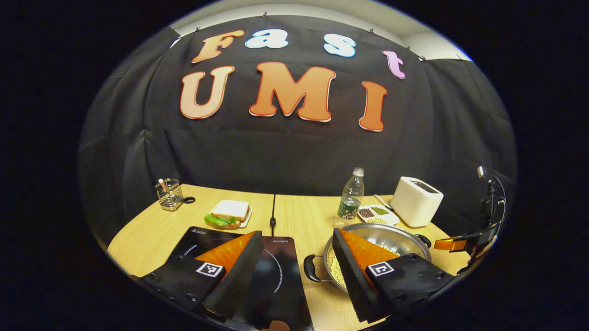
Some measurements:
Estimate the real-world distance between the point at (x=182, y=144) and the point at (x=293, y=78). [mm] 699 millimeters
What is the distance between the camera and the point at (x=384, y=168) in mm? 706 millimeters
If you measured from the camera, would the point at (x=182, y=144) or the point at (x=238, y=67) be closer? the point at (x=238, y=67)
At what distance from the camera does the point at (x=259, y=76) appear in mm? 561 millimeters
